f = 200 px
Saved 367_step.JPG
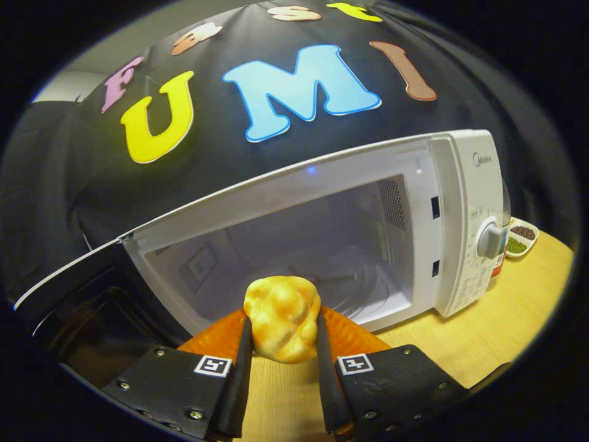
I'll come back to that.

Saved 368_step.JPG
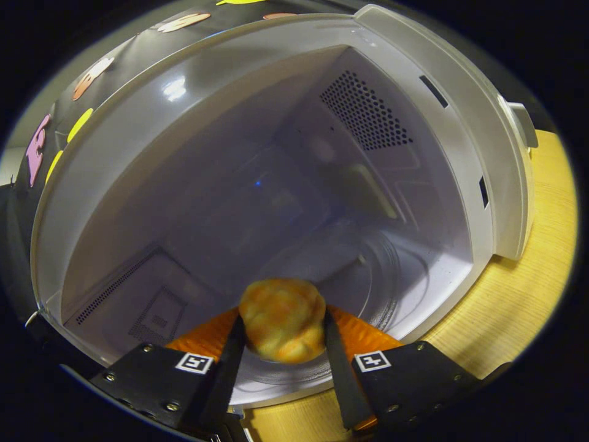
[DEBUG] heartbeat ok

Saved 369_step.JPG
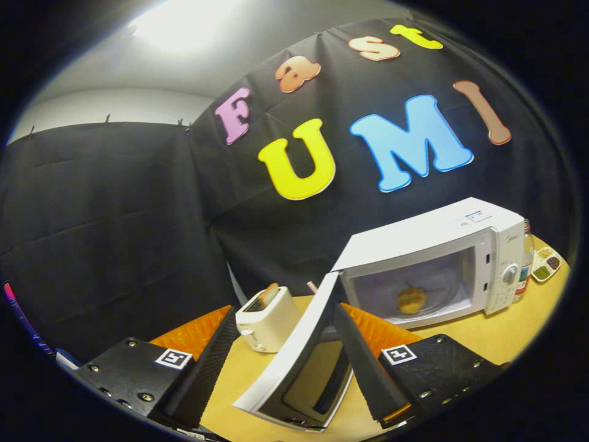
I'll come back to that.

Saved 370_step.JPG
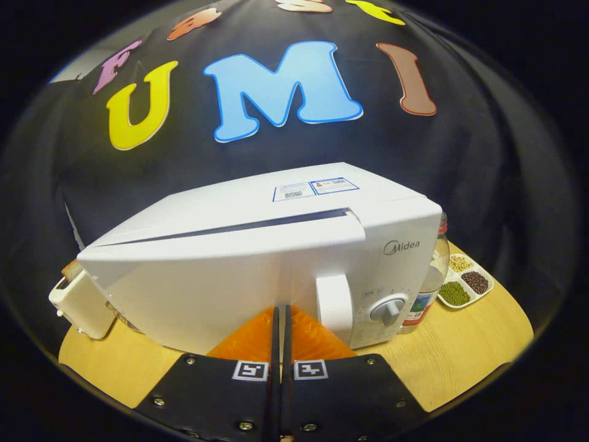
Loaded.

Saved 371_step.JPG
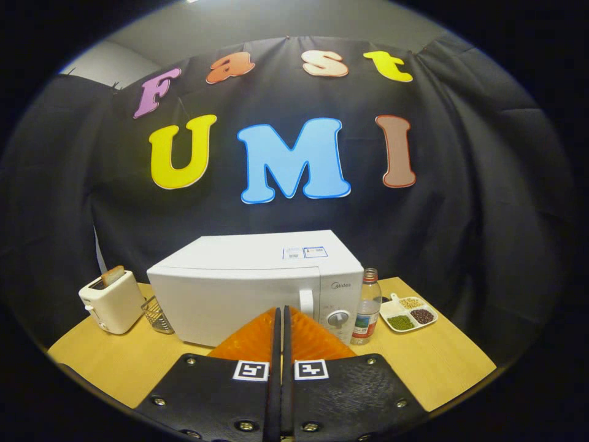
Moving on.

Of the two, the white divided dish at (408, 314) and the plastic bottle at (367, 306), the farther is the white divided dish.
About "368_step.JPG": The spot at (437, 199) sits 10 cm from the camera.
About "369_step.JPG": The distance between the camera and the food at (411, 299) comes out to 37 cm.
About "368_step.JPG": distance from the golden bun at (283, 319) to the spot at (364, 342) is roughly 5 cm
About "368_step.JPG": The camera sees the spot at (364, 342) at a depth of 8 cm.
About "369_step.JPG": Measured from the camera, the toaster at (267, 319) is 44 cm away.
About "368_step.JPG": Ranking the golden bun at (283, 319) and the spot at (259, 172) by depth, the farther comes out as the spot at (259, 172).
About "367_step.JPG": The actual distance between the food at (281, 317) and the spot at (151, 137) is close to 65 cm.
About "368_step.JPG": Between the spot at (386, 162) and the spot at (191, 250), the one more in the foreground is the spot at (386, 162).
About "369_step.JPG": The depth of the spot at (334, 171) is 69 cm.
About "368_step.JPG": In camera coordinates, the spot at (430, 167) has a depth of 9 cm.
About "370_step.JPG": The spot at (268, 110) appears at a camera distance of 39 cm.
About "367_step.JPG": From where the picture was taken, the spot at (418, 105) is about 39 cm away.
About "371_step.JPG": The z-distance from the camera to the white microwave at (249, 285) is 30 cm.
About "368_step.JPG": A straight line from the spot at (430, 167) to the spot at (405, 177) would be 3 cm long.
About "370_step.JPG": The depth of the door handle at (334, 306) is 12 cm.
